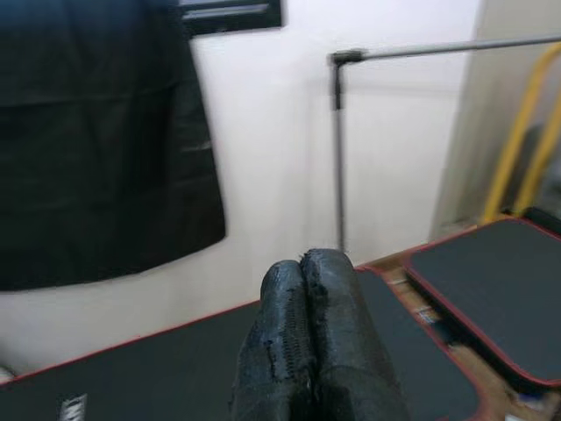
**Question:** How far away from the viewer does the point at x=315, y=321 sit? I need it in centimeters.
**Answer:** 7.1 centimeters.

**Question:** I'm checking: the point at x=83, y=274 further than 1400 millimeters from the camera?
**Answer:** No.

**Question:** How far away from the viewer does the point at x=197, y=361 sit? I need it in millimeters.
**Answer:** 509 millimeters.

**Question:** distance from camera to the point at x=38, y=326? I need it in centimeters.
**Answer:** 85.7 centimeters.

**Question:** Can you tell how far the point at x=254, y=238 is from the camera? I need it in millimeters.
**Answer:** 957 millimeters.

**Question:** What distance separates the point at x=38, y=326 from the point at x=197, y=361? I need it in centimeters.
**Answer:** 59.2 centimeters.

